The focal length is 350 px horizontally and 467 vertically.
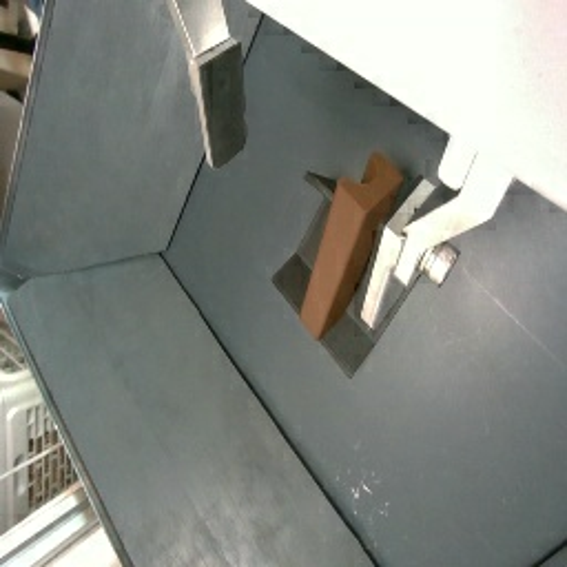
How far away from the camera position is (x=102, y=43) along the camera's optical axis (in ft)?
1.322

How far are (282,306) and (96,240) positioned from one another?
28.8 centimetres

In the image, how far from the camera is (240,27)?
1.348 ft

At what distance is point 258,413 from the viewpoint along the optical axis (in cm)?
44.5

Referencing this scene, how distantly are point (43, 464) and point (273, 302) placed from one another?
780 mm

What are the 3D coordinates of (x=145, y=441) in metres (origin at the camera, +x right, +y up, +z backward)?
(-0.166, -0.150, -0.433)

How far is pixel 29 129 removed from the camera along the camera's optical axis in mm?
433

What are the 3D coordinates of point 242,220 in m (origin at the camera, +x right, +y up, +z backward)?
(-0.045, 0.062, -0.452)

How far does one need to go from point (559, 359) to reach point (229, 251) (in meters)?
0.362

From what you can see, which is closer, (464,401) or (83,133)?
(464,401)

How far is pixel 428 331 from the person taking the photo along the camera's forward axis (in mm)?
349

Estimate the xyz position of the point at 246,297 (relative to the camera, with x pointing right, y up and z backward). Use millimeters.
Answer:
(-40, -14, -458)

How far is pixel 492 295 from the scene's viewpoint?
12.52 inches

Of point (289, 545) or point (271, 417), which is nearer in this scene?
point (289, 545)

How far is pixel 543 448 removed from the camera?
0.308 metres

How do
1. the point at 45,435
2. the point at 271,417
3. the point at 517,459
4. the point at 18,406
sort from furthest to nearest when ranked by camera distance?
the point at 45,435 → the point at 18,406 → the point at 271,417 → the point at 517,459

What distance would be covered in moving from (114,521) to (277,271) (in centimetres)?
29.2

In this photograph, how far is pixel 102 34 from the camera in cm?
40.0

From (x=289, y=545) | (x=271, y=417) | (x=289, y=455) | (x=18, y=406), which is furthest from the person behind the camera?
(x=18, y=406)

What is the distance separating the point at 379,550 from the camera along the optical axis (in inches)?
15.44

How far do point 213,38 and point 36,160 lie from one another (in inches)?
16.80

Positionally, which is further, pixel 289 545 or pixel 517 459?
pixel 289 545

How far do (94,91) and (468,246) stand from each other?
1.462 ft
